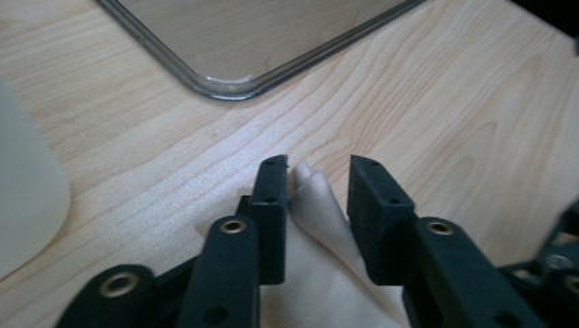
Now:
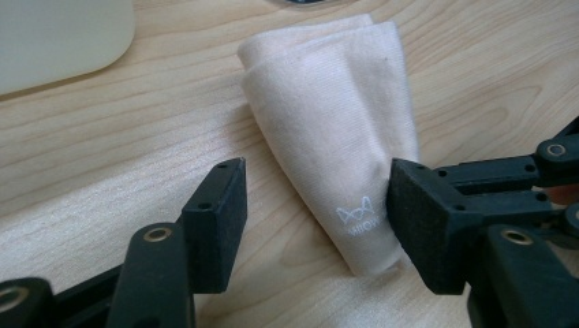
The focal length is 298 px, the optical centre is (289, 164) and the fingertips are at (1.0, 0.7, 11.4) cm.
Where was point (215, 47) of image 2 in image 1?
[166, 178]
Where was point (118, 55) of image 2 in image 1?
[58, 224]
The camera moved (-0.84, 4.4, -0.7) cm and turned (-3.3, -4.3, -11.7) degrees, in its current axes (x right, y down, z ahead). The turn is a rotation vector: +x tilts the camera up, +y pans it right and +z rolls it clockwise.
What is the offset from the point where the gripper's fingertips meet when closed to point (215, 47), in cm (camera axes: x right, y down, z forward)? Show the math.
Same point in image 1: (166, 178)
Lens distortion: small
Corrected for the turn = (166, 178) rotated by (3.3, 4.3, 11.7) degrees = (193, 138)
Disparity in y = 138 - 47 = 91 px
Pixels from centre = 138 - 164 = -26 px
Depth = (focal length × move down - pixels from centre × move ahead) / disparity = (298 × 4.4 - (-26) × (-0.7)) / 91 = (1311.2 - 18.2) / 91 = 1293 / 91 = 14.2 cm
Right of the camera = (x - centre x) × depth / focal length = (215 - 289) × 14.2 / 298 = -3.5 cm
Down from the camera = (y - centre y) × depth / focal length = (47 - 164) × 14.2 / 298 = -5.6 cm
From the fingertips = (right, down, depth) - fingertips = (-3.5, -5.6, 14.2) - (1.0, 0.7, 11.4) = (-4.5, -6.3, 2.8) cm
Between the fingers? no
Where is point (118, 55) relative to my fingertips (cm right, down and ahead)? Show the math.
Same point in image 1: (58, 224)
Lens distortion: small
Corrected for the turn = (58, 224) rotated by (3.3, 4.3, 11.7) degrees = (88, 161)
Disparity in y = 161 - 55 = 106 px
Pixels from centre = 161 - 164 = -3 px
Depth = (focal length × move down - pixels from centre × move ahead) / disparity = (298 × 4.4 - (-3) × (-0.7)) / 106 = (1311.2 - 2.1) / 106 = 1309.1 / 106 = 12.3 cm
Right of the camera = (x - centre x) × depth / focal length = (118 - 289) × 12.3 / 298 = -7.1 cm
Down from the camera = (y - centre y) × depth / focal length = (55 - 164) × 12.3 / 298 = -4.5 cm
From the fingertips = (right, down, depth) - fingertips = (-7.1, -4.5, 12.3) - (1.0, 0.7, 11.4) = (-8.1, -5.2, 0.9) cm
Between the fingers? no
